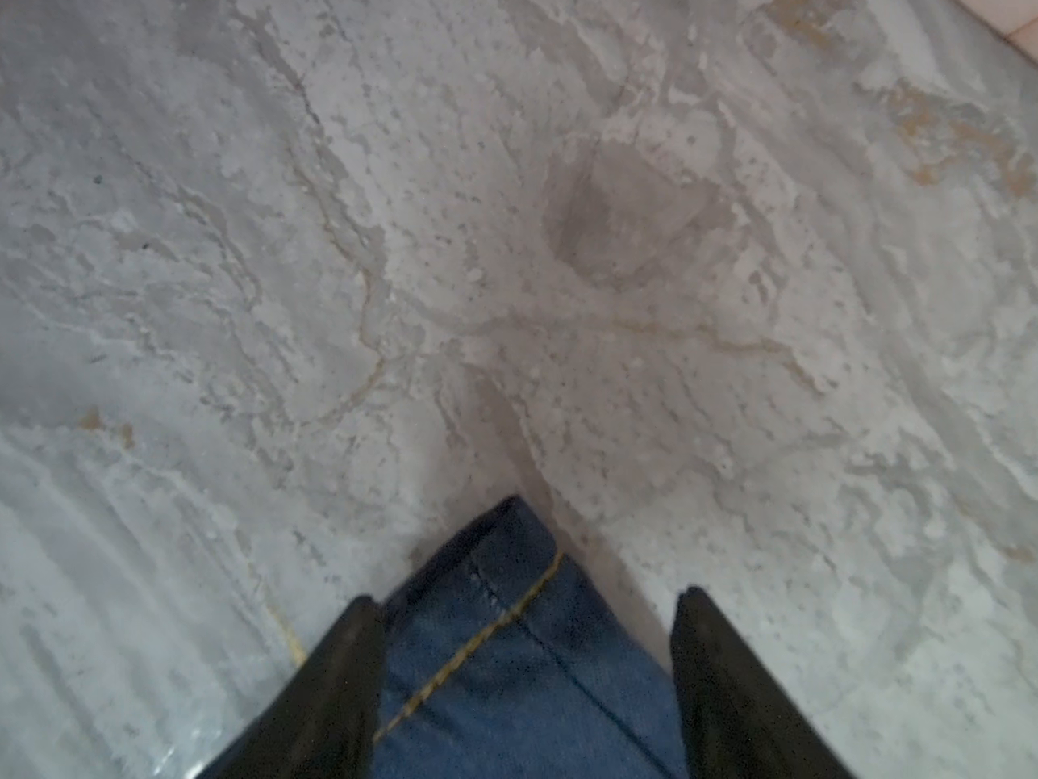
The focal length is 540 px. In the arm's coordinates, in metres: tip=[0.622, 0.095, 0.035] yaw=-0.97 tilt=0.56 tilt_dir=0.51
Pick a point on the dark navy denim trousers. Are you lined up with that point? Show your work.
Dark navy denim trousers: at (523, 689)
Where the gripper would land: (515, 583)
Gap right in the image: about 0.001 m
Gap up in the image: about -0.019 m
Image right, in the arm's axes = (cos(yaw), sin(yaw)) = (cos(-0.97), sin(-0.97)) = (0.565, -0.825)
Image up, in the arm's axes = (-sin(yaw), cos(yaw)) = (0.825, 0.565)
Move = gap right * image right + gap up * image up = 0.001 * (0.565, -0.825) + (-0.019) * (0.825, 0.565) = (-0.015, -0.012) m
Target = tip + move = (0.622, 0.095) + (-0.015, -0.012) = (0.607, 0.083) m
Distance to move = sqrt((-0.015)^2 + (-0.012)^2) = 0.019 m
Lined up (within 0.02 m)? 0.019 < 0.02, so yes
